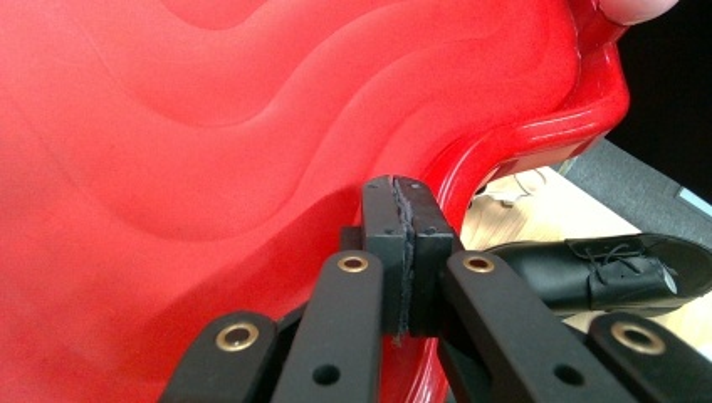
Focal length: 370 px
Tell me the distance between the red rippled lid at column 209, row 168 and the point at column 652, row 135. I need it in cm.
They're about 158.1 cm apart.
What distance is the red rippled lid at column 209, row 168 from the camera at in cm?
I'd say 10.2 cm.
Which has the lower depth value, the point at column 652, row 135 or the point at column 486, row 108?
It looks like the point at column 486, row 108 is nearer.
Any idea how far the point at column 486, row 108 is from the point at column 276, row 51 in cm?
They're about 8.6 cm apart.
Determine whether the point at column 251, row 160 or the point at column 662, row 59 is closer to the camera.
The point at column 251, row 160 sits closer.
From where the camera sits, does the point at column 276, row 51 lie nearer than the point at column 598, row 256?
Yes.
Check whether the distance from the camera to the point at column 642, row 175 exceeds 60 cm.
Yes.
